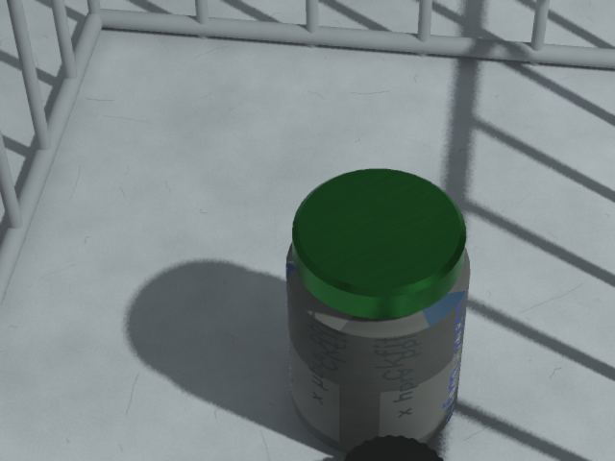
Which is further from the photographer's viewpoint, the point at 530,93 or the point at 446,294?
the point at 530,93

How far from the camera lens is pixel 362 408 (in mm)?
515

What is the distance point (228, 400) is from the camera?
0.563 m

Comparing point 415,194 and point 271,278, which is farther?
point 271,278

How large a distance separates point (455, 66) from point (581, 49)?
0.059 metres

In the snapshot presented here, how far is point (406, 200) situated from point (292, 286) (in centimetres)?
4.9

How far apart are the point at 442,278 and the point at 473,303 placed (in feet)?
0.390

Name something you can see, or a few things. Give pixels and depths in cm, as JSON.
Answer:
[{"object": "jar", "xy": [376, 307], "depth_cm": 47.7}]

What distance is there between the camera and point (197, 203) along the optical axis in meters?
0.634

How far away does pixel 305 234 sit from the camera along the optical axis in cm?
48.9

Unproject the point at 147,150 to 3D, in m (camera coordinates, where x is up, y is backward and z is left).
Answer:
(0.036, -0.656, 0.072)

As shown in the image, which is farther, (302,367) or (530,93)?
(530,93)

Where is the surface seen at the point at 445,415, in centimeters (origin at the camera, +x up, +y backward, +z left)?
(-6.8, -54.0, -5.1)

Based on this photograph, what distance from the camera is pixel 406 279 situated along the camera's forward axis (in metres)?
0.475

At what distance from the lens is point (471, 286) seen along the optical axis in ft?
1.967

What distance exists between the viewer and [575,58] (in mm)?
682

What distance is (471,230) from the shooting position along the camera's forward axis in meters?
0.621

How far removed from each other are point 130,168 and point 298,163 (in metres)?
0.075
